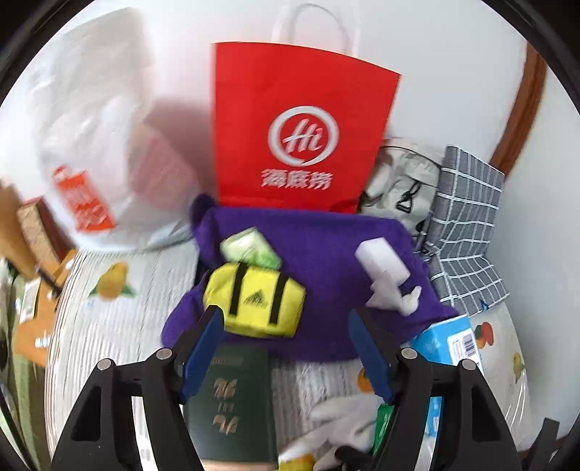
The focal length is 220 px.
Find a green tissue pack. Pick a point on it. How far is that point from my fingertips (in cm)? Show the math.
Where the fingertips would meet: at (286, 309), depth: about 13.1 cm
Green tissue pack: at (250, 250), depth: about 29.3 cm
Forward = object depth - fingertip depth = 29.3 - 13.1 = 16.2 cm
Right of the fingertips: about -4.7 cm
Down from the fingertips: about -3.6 cm
Straight-line distance = sqrt(forward^2 + right^2 + down^2) = sqrt(16.2^2 + (-4.7)^2 + (-3.6)^2) = 17.2 cm
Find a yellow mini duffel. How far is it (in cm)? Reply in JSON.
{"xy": [254, 301], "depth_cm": 24.6}
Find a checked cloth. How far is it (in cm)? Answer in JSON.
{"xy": [468, 225], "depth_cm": 32.5}
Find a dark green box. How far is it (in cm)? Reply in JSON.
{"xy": [236, 406], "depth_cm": 14.6}
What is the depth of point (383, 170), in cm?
34.1
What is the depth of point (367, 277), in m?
0.319
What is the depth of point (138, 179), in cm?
19.0
